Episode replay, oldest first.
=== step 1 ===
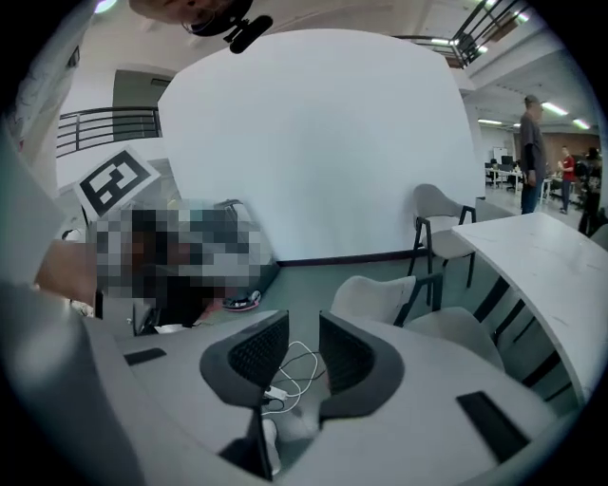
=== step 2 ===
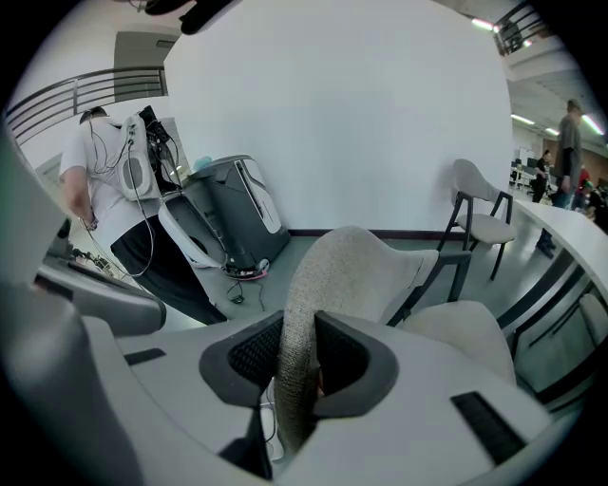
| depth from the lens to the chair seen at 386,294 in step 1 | 0.39m |
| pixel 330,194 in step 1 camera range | 1.36m |
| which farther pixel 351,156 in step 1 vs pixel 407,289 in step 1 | pixel 351,156 in step 1 |
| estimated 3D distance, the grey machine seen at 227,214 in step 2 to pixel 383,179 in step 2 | 1.33m |
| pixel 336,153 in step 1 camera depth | 1.17m |
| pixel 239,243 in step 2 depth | 1.16m |
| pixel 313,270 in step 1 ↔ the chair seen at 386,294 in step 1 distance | 1.34m |
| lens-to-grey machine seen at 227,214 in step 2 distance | 1.05m |
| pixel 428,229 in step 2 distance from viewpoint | 1.13m |
